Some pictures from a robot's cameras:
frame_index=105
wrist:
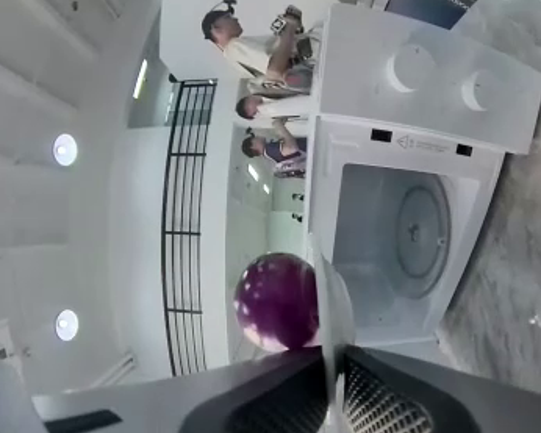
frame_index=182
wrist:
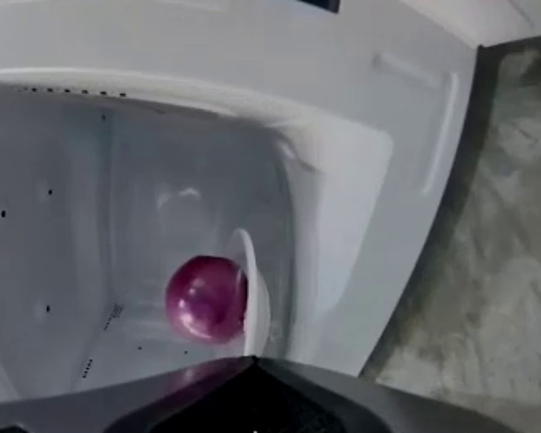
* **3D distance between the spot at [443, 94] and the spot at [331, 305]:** 8 cm
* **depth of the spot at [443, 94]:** 7 cm
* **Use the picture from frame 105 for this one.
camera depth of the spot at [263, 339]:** 10 cm
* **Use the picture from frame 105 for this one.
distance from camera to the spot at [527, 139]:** 16 cm
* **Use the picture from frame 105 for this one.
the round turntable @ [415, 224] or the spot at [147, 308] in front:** the round turntable @ [415, 224]
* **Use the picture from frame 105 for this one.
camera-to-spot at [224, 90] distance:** 449 cm
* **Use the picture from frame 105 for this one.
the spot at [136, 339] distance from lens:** 438 cm
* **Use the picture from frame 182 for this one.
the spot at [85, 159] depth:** 25 cm
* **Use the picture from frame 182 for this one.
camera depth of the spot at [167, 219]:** 32 cm
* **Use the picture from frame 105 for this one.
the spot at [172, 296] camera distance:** 440 cm
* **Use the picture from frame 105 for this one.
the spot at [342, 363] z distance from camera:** 9 cm
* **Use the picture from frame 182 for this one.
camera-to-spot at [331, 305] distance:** 9 cm
